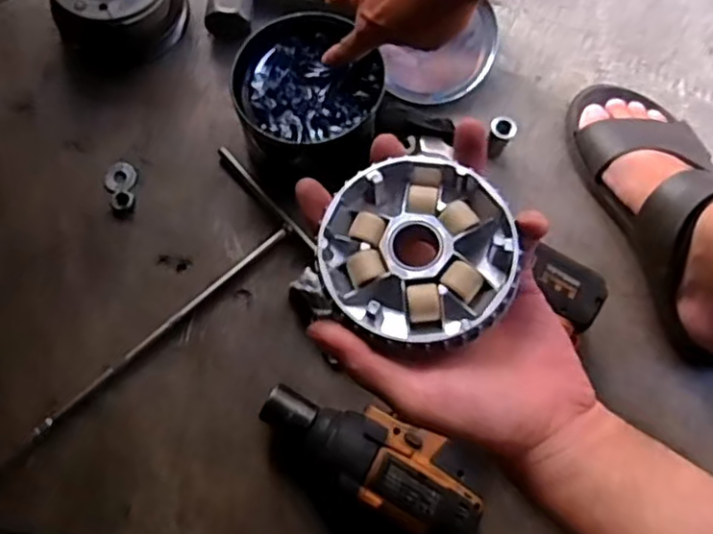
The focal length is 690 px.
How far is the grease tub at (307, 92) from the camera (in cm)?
59.7
